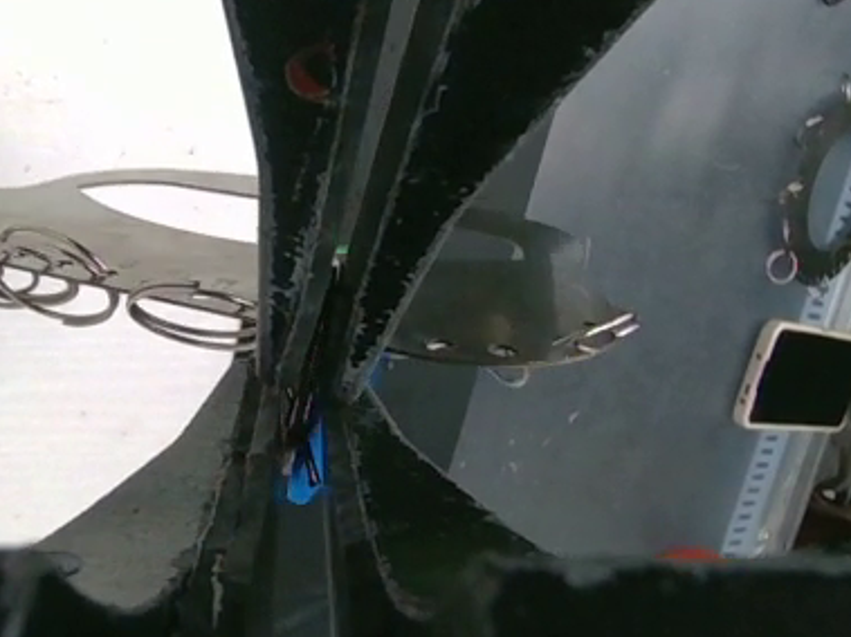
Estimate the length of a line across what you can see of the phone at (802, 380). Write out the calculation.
True size ≈ 7.8 cm
Opposite edges: (790, 429), (815, 329)
Size in pixels = sqrt((815 - 790)^2 + (429 - 329)^2) = 103 px
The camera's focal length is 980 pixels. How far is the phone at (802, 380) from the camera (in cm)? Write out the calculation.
Depth = focal length * true size / size in pixels = 980 * 7.8 / 103 = 74.2 cm
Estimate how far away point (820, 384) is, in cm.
73.1
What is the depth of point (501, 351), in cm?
15.2
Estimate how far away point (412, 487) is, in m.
0.093
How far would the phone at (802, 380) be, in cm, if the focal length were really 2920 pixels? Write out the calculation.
Depth = focal length * true size / size in pixels = 2920 * 7.8 / 103 = 221.1 cm
